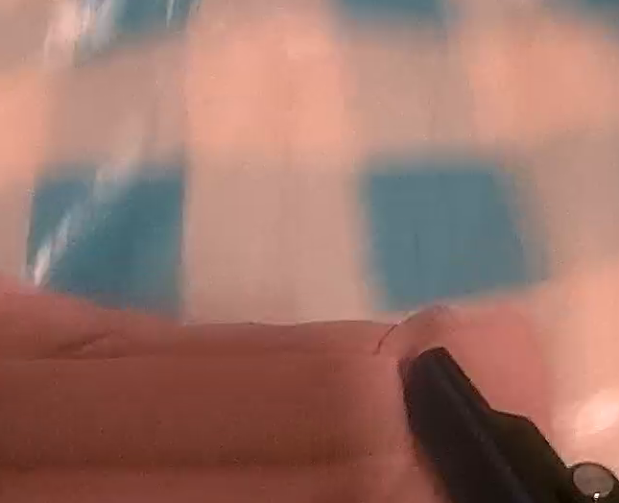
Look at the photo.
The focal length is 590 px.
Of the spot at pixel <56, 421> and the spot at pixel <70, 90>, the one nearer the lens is the spot at pixel <56, 421>.
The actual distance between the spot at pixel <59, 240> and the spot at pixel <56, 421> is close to 7 cm.
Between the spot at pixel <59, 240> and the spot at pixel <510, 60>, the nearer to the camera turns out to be the spot at pixel <59, 240>.
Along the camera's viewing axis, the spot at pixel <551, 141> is 19 cm out.
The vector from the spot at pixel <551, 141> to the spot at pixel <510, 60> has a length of 4 cm.
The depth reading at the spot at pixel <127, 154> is 19 cm.
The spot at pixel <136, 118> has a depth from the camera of 19 cm.
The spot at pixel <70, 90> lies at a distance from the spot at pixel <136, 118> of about 3 cm.
